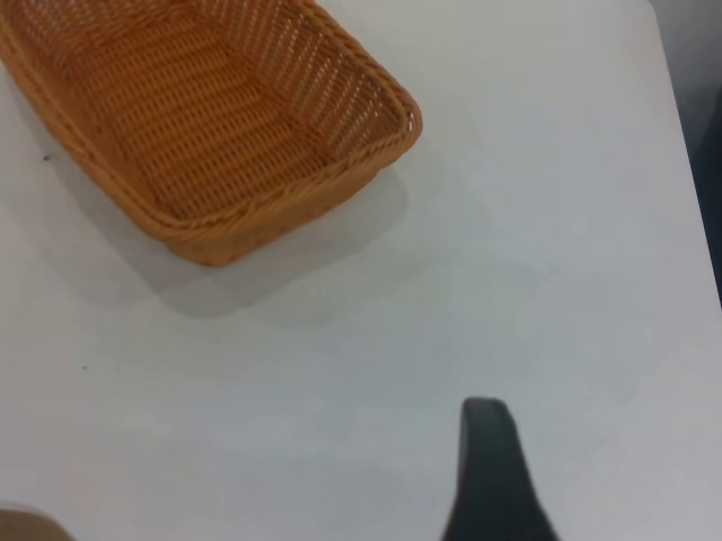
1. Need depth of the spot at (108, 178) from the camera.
0.398 m
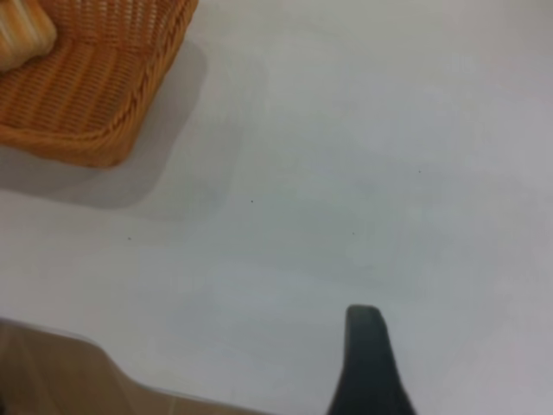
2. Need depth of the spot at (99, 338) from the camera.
0.411 m
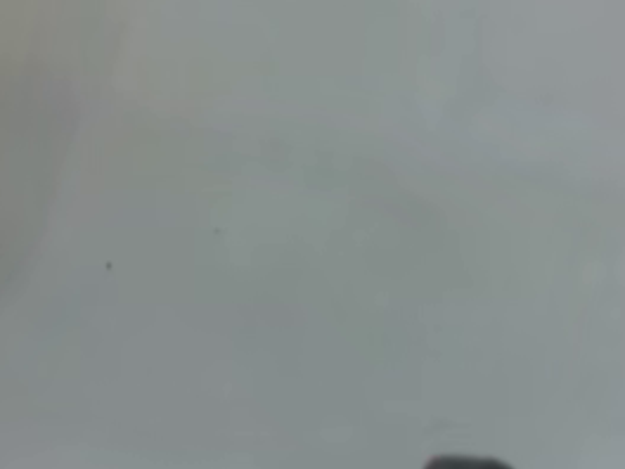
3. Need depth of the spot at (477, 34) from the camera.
0.547 m
